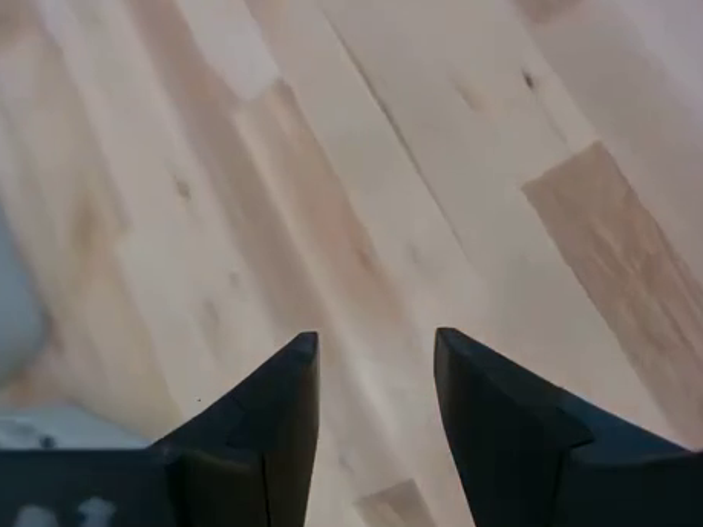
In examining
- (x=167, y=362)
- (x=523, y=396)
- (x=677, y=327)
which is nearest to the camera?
(x=523, y=396)

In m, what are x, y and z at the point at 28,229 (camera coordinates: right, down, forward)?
(-0.261, -0.028, 0.386)

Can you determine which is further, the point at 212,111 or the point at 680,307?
the point at 212,111

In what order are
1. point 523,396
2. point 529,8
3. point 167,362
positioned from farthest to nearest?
1. point 167,362
2. point 529,8
3. point 523,396

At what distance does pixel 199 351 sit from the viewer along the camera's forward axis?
1.082ft

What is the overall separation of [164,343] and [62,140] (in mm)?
189

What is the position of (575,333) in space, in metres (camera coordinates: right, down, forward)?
(0.116, 0.036, 0.263)

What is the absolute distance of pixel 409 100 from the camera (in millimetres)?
301

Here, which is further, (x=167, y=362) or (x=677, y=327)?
(x=167, y=362)

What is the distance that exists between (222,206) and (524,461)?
0.296 metres

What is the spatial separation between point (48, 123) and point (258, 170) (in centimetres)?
20.0

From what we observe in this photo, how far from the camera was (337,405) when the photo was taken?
0.298 m

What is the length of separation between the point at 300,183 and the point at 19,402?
28.5cm

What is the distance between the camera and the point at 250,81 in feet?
1.099

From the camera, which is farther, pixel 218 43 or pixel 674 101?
pixel 218 43

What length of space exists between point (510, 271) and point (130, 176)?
273mm

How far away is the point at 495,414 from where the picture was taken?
0.075 meters

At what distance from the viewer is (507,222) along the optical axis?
278 millimetres

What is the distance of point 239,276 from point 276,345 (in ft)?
0.171

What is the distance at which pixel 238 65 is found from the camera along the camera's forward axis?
1.113 ft

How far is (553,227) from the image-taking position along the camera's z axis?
0.889 ft

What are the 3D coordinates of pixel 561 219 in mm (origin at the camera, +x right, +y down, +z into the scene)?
(112, -23, 270)

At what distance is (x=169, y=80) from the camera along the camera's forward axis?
0.356m
